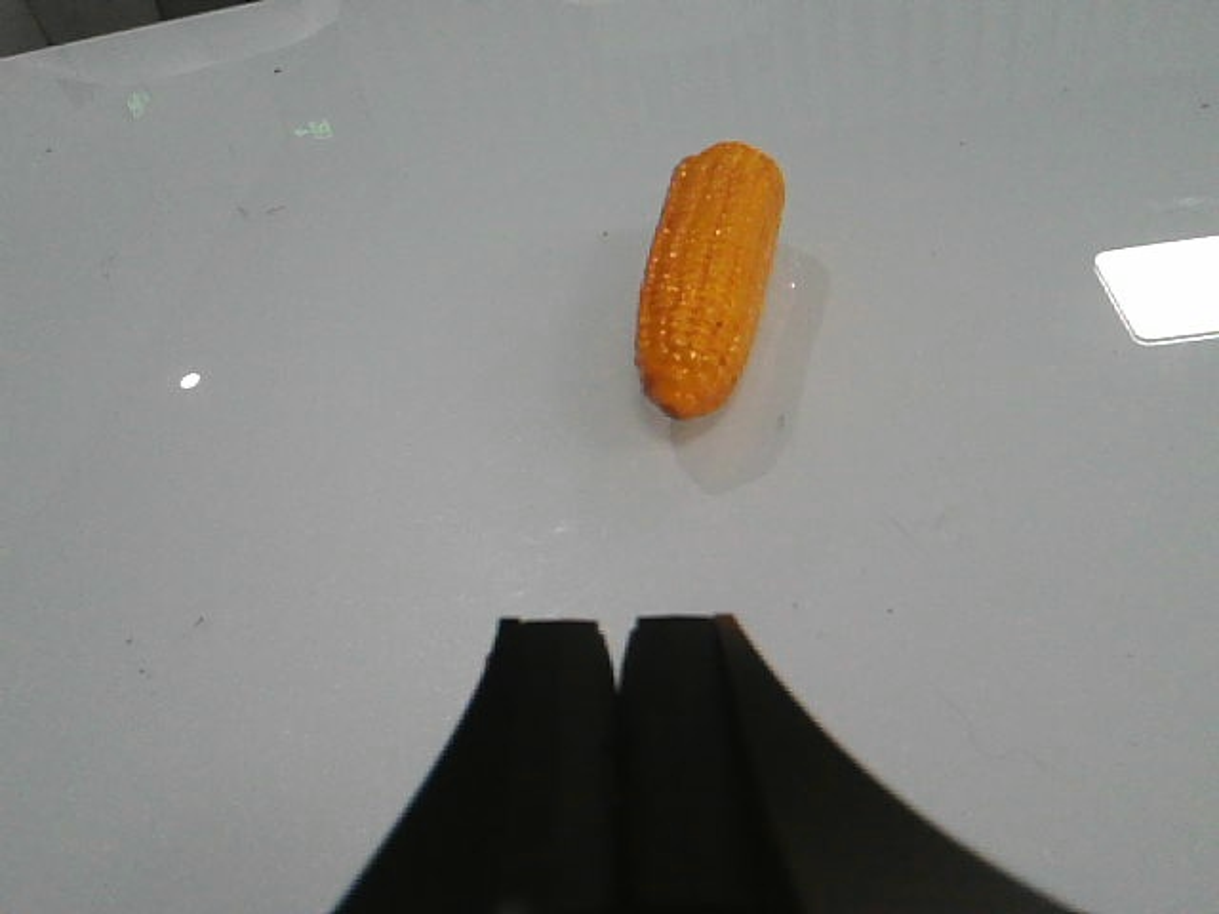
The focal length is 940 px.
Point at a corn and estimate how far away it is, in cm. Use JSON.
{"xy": [713, 278], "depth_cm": 31.7}
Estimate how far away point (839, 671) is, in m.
0.247
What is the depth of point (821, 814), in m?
0.073
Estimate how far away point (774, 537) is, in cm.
28.2
